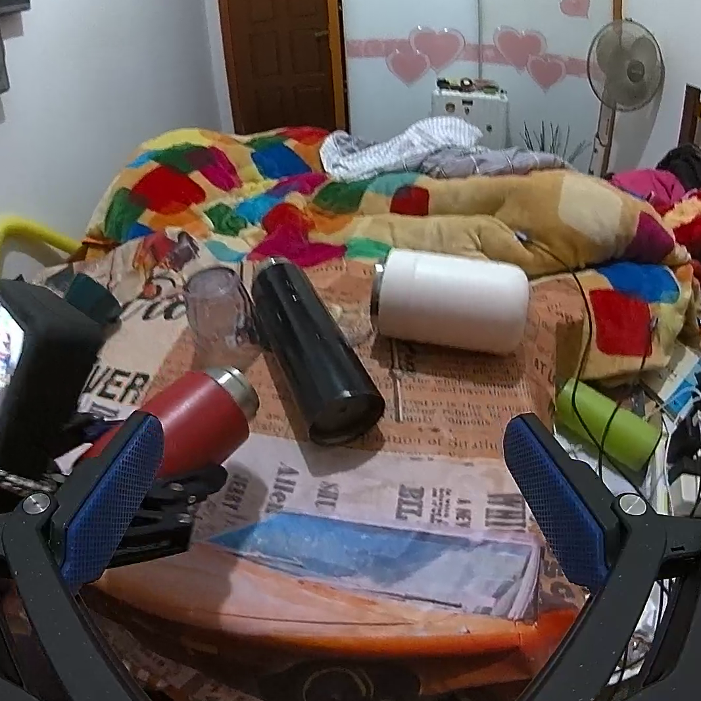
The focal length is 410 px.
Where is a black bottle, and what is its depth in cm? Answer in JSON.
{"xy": [314, 356], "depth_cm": 31.5}
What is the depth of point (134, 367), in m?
0.409
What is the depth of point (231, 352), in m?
0.387
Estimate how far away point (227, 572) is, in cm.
23.7
